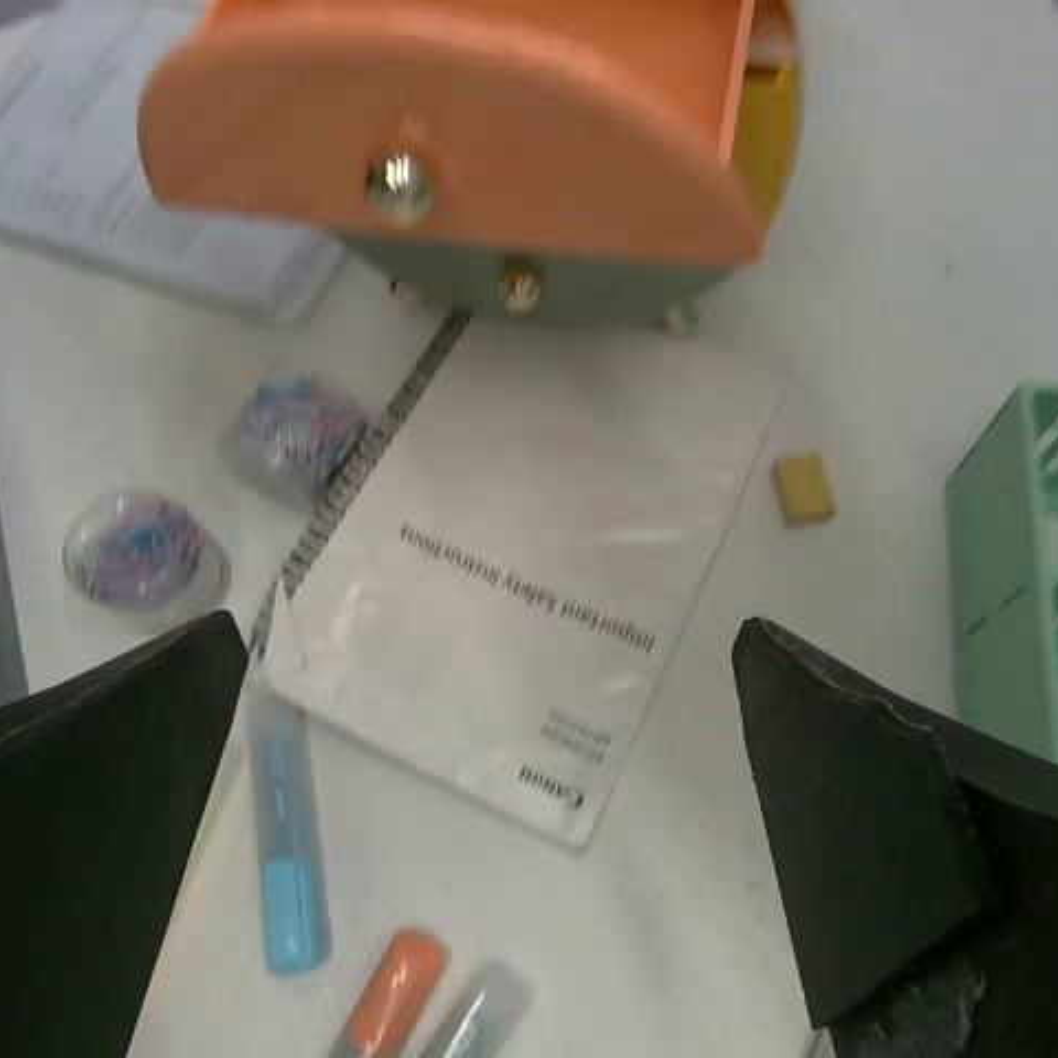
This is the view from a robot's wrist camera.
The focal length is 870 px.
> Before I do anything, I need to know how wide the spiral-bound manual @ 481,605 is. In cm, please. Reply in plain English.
Side to side, the width of the spiral-bound manual @ 481,605 is about 18.1 cm.
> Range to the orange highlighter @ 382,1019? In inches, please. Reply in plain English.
Relative to the camera, the orange highlighter @ 382,1019 sits at a depth of 13.4 in.
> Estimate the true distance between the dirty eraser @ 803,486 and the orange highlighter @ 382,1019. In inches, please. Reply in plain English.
The distance separating the dirty eraser @ 803,486 and the orange highlighter @ 382,1019 is roughly 11.6 in.
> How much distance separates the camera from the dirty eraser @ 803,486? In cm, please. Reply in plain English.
From the viewpoint of this photo, the dirty eraser @ 803,486 is 41.1 cm away.
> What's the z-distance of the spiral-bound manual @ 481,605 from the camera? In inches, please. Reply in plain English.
The camera sees the spiral-bound manual @ 481,605 at a depth of 16.2 in.
